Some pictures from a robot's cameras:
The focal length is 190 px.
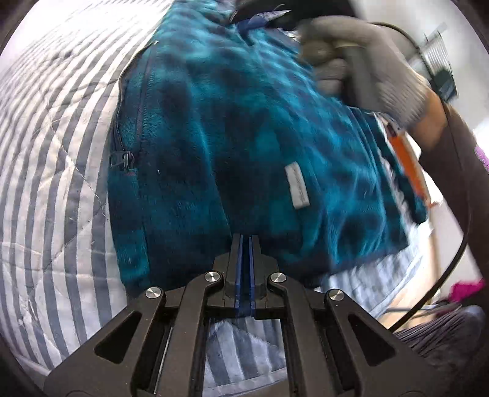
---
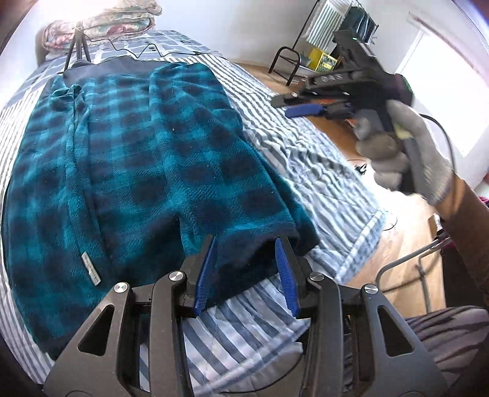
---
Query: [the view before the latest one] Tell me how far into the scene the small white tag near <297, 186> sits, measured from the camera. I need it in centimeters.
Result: 13.5 cm
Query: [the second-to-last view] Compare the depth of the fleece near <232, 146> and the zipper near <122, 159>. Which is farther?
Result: the fleece
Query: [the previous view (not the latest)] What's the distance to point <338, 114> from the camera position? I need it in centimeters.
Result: 26.1 cm
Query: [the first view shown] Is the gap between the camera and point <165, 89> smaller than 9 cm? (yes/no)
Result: no
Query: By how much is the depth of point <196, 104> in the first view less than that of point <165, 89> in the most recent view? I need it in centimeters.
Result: 20.4 cm
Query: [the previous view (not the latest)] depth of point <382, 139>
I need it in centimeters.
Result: 31.4 cm
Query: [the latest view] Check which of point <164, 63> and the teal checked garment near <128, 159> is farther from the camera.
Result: point <164, 63>
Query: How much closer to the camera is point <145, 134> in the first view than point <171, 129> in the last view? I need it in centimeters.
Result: 17.3 cm
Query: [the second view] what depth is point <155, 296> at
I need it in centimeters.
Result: 6.6 cm
